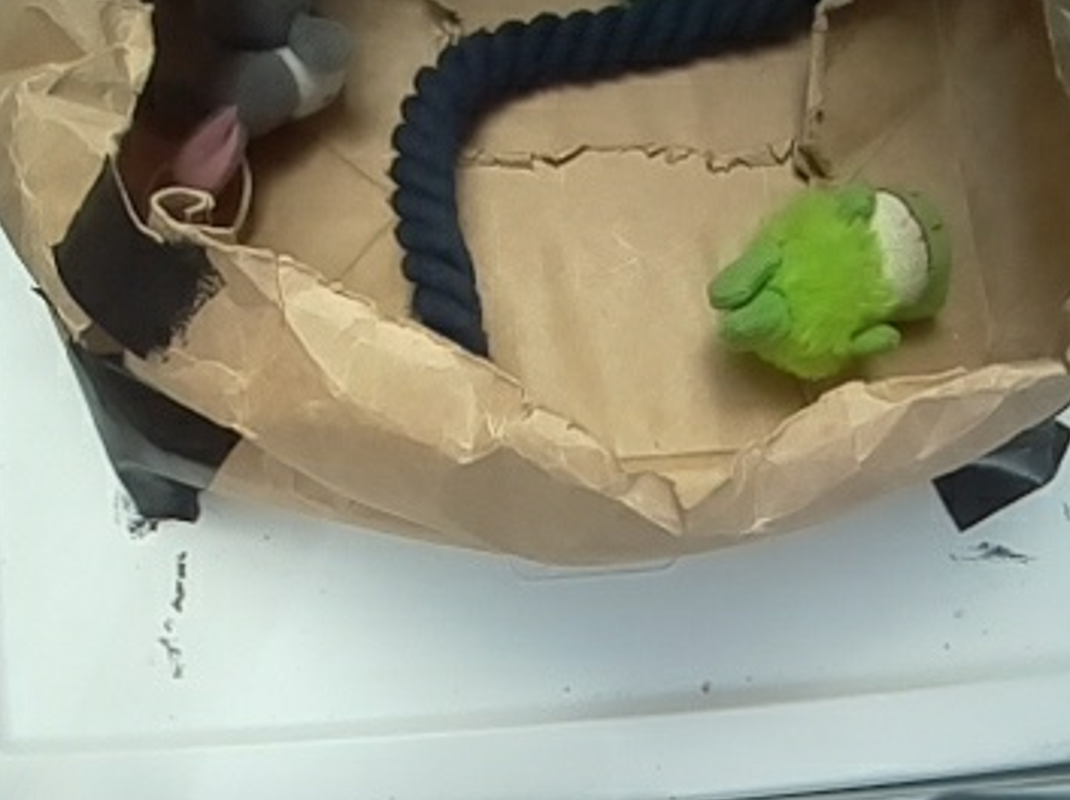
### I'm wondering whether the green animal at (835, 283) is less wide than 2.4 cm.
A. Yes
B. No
B. No

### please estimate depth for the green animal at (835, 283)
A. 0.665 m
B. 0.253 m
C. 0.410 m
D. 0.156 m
B. 0.253 m

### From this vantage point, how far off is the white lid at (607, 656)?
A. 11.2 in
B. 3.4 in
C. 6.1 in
A. 11.2 in

